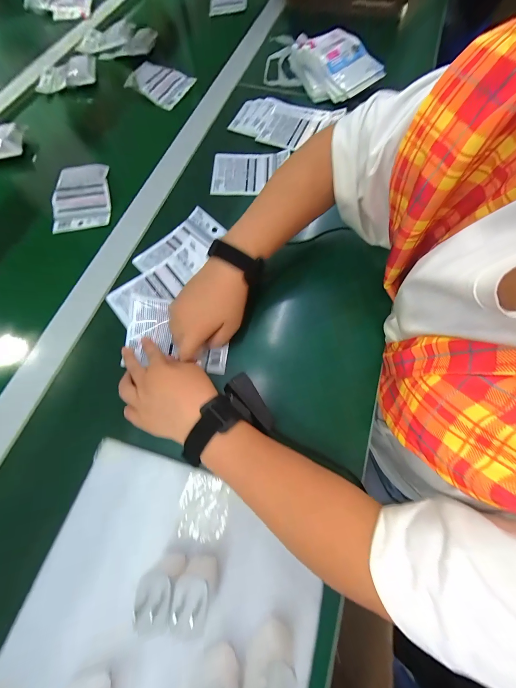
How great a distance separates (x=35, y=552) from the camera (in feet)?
0.995

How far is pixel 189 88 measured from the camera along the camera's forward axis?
0.573 meters

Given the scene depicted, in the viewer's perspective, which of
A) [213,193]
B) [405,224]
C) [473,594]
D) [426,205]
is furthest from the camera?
[213,193]

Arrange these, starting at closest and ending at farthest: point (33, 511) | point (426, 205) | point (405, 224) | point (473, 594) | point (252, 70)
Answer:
point (473, 594)
point (426, 205)
point (405, 224)
point (33, 511)
point (252, 70)

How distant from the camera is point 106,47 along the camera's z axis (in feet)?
2.045

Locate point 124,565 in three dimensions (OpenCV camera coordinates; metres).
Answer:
(-0.140, 0.232, 0.267)

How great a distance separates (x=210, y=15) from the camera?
0.690 meters

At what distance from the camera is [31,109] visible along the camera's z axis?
1.882 ft

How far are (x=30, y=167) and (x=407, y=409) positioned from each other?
2.539 ft

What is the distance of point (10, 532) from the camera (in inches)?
11.90

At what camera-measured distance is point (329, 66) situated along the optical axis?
50.6cm

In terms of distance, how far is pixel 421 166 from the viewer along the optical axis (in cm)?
22.6

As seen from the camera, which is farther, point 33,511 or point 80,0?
point 80,0

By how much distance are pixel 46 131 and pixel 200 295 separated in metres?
0.736

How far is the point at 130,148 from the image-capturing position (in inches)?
27.74

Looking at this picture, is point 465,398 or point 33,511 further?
point 33,511

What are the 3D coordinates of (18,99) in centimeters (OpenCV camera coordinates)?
(-51.9, -53.1, 55.3)

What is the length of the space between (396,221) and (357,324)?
16.5cm

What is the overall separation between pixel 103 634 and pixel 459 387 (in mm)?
396

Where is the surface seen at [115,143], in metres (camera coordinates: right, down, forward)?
(-0.387, -0.541, 0.690)

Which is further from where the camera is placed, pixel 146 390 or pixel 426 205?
pixel 146 390

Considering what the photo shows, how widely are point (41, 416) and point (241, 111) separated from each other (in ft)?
2.104

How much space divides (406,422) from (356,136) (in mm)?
290
